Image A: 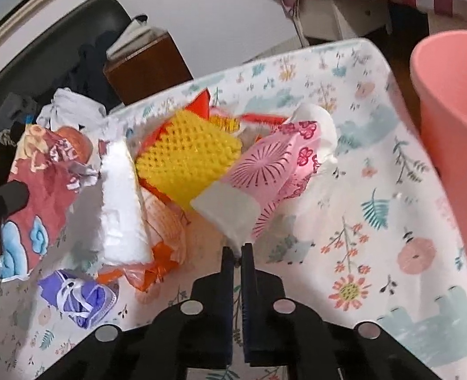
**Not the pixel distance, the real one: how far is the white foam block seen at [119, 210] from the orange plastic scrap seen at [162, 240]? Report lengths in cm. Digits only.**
3

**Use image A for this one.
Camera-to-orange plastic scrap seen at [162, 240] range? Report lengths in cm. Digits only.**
17

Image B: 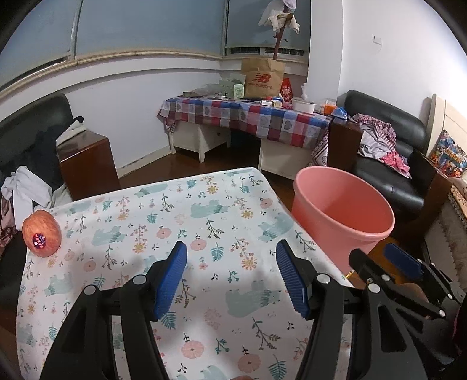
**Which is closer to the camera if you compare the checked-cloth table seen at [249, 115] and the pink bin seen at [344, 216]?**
pink bin

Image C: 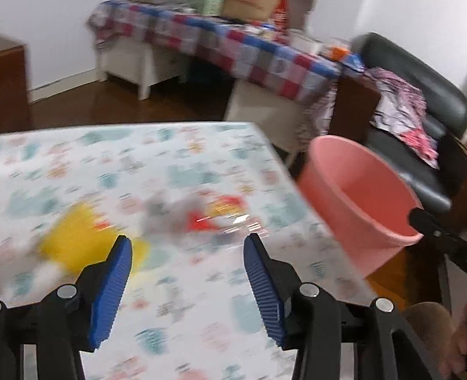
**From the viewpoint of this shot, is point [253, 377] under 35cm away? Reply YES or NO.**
YES.

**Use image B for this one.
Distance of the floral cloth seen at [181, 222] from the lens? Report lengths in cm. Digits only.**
28

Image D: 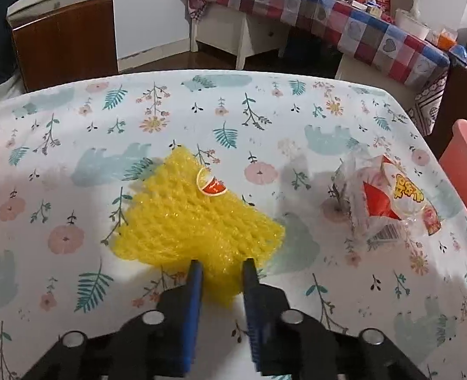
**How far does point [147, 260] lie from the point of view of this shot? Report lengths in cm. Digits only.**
13

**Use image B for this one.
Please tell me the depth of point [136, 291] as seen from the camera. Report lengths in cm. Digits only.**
6

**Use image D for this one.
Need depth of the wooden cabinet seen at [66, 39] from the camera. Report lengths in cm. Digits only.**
31

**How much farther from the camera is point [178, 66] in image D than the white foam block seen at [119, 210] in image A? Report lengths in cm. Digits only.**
114

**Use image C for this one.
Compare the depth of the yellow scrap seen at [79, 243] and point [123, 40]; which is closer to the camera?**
yellow scrap seen at [79, 243]

